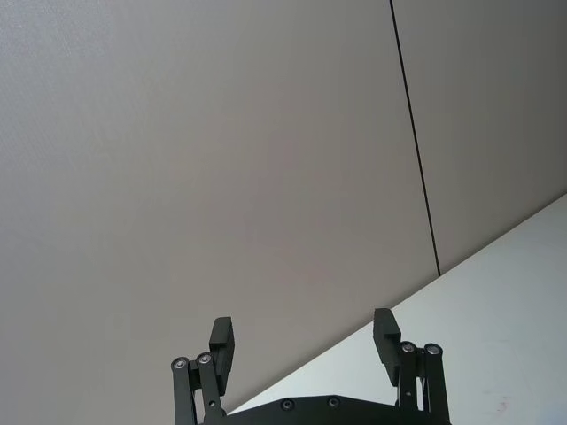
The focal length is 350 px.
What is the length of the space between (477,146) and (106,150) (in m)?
0.54

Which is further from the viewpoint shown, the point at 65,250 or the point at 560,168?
the point at 560,168

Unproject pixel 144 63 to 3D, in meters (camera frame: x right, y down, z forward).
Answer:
(-0.135, -0.147, 0.338)

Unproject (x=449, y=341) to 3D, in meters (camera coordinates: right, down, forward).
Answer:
(0.178, 0.136, 0.368)

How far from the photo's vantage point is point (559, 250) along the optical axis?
47.5cm

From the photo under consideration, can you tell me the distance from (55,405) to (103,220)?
0.20 m

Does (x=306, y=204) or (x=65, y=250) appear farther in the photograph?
(x=306, y=204)

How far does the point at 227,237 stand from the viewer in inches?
15.80

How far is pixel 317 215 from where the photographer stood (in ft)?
1.47

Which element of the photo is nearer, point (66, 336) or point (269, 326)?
point (66, 336)

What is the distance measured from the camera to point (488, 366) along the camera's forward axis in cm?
33.4

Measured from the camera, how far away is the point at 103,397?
1.207 feet

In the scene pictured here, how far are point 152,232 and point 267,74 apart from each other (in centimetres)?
21.4

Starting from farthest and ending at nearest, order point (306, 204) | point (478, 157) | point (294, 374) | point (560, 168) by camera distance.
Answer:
point (560, 168) > point (478, 157) > point (306, 204) > point (294, 374)

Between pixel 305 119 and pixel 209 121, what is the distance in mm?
117

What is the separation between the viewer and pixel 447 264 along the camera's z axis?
57.2cm

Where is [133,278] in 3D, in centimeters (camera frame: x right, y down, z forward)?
(-15.6, 6.7, 36.3)

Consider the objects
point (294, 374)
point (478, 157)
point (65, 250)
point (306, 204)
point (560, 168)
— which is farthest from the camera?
point (560, 168)

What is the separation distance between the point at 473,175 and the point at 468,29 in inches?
8.80

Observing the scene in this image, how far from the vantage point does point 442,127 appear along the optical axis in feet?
1.72

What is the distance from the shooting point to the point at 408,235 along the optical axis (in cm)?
52.6

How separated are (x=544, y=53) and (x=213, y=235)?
2.144 feet

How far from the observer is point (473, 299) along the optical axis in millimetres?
419
